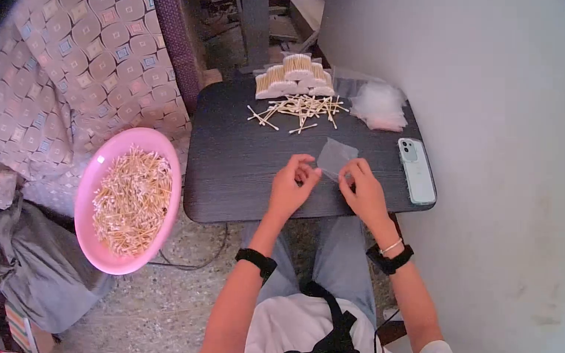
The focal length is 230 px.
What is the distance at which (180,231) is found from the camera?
2.982 feet

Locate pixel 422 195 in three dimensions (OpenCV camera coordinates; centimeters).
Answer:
(31.7, 3.5, 44.7)

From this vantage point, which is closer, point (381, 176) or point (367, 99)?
point (381, 176)

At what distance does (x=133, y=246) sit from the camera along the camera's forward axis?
419 mm

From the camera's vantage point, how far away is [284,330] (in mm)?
358

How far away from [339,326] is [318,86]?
1.754 feet

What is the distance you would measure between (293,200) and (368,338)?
0.323m

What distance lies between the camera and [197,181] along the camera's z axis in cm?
48.4

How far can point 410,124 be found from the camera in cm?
51.9

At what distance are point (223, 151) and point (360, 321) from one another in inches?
18.77

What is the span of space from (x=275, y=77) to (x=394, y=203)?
393mm

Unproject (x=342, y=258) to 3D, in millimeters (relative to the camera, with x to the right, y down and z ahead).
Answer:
(158, 213, 557)

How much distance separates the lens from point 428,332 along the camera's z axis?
0.856 ft

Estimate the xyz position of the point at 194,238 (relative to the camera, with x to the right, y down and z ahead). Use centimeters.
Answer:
(-38.1, 25.7, 89.6)

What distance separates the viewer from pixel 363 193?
38.7 centimetres

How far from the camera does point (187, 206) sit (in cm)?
45.6

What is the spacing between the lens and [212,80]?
2.067 feet

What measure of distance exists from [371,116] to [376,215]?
0.887ft

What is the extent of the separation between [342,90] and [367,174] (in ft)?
0.909
